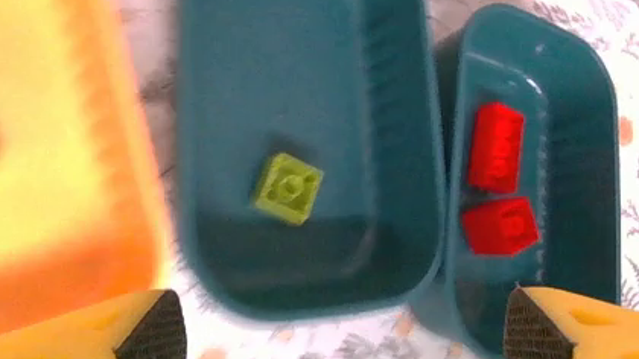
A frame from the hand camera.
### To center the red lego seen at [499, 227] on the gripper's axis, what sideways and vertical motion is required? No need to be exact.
11 cm to the right, 19 cm down

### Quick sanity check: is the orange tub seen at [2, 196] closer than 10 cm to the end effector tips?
No

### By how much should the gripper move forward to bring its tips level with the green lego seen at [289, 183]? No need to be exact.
24 cm

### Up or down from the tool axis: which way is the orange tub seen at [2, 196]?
Down

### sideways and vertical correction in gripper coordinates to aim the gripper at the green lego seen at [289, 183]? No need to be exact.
3 cm to the left, 13 cm down

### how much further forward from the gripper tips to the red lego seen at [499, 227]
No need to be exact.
26 cm

